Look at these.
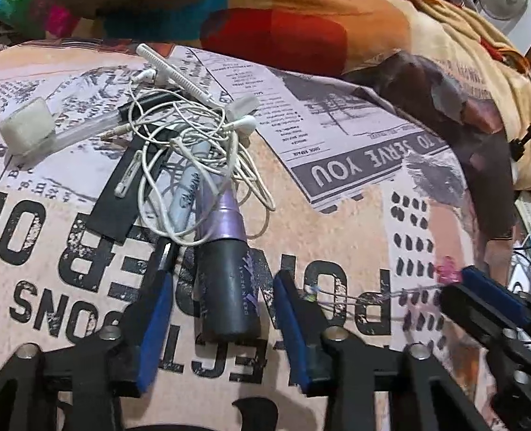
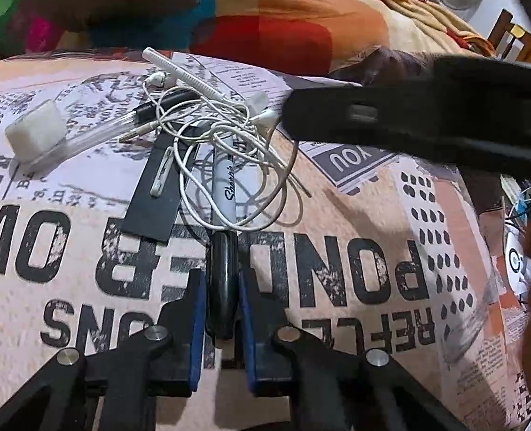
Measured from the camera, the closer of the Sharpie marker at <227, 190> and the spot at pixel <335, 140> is the spot at pixel <335, 140>.
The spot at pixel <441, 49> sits 37.7 centimeters from the camera.
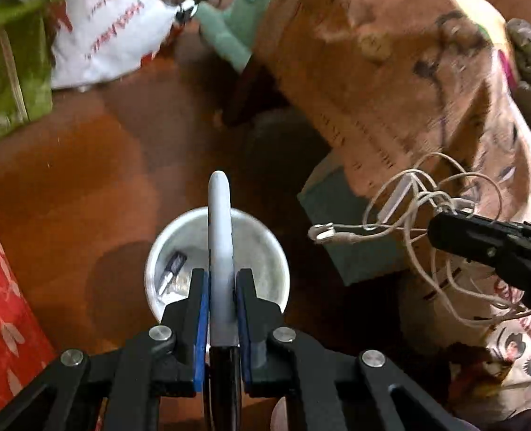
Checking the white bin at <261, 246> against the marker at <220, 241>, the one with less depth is the marker.
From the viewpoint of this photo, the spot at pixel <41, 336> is 32.5 centimeters away.
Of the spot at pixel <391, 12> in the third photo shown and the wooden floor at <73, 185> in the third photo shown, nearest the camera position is the spot at pixel <391, 12> in the third photo shown.
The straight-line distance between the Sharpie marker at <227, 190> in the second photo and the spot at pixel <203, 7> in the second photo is 26.7 centimeters.
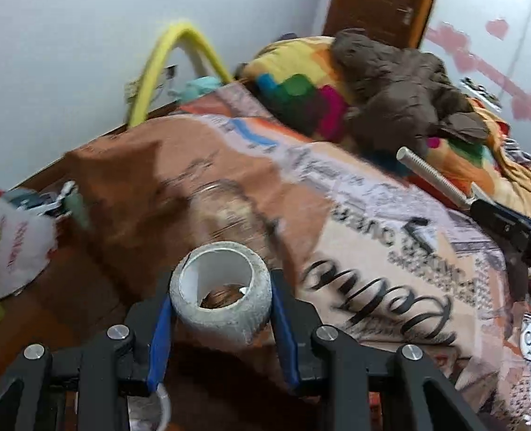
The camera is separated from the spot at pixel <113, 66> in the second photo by 20.0 centimeters.
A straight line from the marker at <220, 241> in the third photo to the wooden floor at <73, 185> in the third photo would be 47.6 centimeters long.
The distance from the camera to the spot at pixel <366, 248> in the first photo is 17.3 centimeters.
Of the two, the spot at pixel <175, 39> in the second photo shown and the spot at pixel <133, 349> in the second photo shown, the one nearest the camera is the spot at pixel <133, 349> in the second photo shown.
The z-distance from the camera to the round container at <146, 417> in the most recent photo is 52.3 centimeters.
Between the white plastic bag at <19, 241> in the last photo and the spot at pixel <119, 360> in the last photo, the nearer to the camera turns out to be the spot at pixel <119, 360> in the last photo.
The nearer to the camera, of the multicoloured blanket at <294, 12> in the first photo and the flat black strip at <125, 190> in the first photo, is the flat black strip.
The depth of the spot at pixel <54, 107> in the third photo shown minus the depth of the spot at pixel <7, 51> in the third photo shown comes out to 20.6 centimeters.
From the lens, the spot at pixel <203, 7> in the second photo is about 27.0 centimeters away.
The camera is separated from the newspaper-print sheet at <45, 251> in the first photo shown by 12.0 centimeters.
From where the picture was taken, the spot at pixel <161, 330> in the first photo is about 8.9 centimeters away.
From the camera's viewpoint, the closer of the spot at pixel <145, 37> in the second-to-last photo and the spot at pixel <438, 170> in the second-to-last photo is the spot at pixel <438, 170> in the second-to-last photo.
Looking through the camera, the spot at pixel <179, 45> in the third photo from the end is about 29.6 centimeters away.
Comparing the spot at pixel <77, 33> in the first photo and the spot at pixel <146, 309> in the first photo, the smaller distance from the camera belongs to the spot at pixel <146, 309> in the first photo.
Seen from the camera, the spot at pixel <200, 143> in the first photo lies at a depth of 17.3 centimeters.
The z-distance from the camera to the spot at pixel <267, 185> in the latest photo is 47.7 centimeters.
